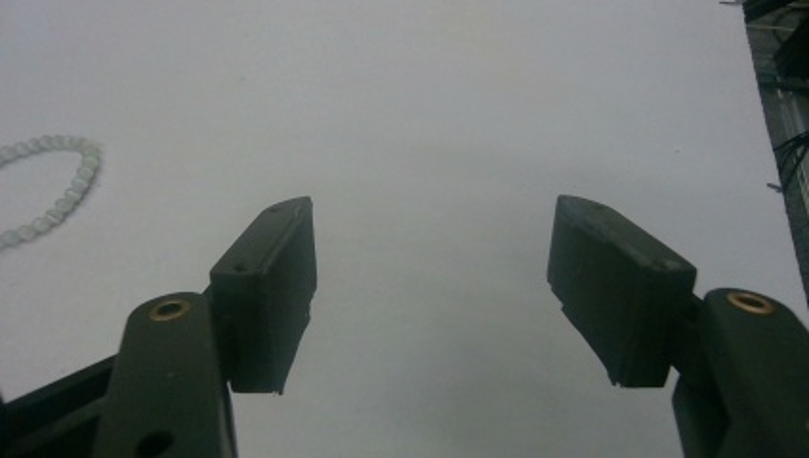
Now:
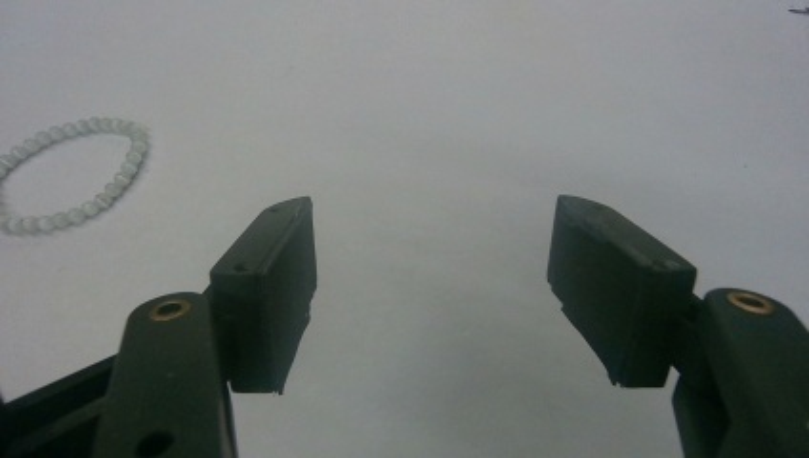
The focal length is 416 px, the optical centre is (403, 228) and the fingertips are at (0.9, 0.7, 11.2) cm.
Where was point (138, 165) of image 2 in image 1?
[89, 180]
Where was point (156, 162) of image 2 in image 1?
[108, 176]
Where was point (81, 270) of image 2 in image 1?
[31, 285]
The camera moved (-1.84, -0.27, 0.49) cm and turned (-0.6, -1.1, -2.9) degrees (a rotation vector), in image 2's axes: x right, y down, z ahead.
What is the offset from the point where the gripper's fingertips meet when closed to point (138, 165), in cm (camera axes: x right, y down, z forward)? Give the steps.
Match in image 1: (89, 180)
Lens distortion: small
Without the rotation = (89, 180) rotated by (0.6, 1.1, 2.9) degrees = (104, 161)
Shift in x = 104 - 138 = -34 px
Pixels from centre = 104 - 403 = -299 px
Depth = (focal length * move right - pixels from centre * move ahead) / shift = (416 * (-1.84) - (-299) * 0.49) / (-34) = (-765.44 - (-146.51)) / (-34) = -618.93 / (-34) = 18.2 cm
Right of the camera = (x - centre x) * depth / focal length = (138 - 403) * 18.2 / 416 = -11.6 cm
Down from the camera = (y - centre y) * depth / focal length = (165 - 228) * 18.2 / 416 = -2.8 cm
Offset = (right, down, depth) - fingertips = (-11.6, -2.8, 18.2) - (0.9, 0.7, 11.2) = (-12.5, -3.5, 7.0) cm
Would closing now pinch that exact spot? no
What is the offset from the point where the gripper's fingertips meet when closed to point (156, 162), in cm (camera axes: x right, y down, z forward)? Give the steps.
Match in image 1: (108, 176)
Lens distortion: small
Without the rotation = (108, 176) rotated by (0.6, 1.1, 2.9) degrees = (122, 158)
Shift in x = 122 - 156 = -34 px
Pixels from centre = 122 - 403 = -281 px
Depth = (focal length * move right - pixels from centre * move ahead) / shift = (416 * (-1.84) - (-281) * 0.49) / (-34) = (-765.44 - (-137.69)) / (-34) = -627.75 / (-34) = 18.5 cm
Right of the camera: about -11.2 cm
Down from the camera: about -3.0 cm
Offset = (right, down, depth) - fingertips = (-11.2, -3.0, 18.5) - (0.9, 0.7, 11.2) = (-12.1, -3.7, 7.3) cm
Would closing now pinch that exact spot? no
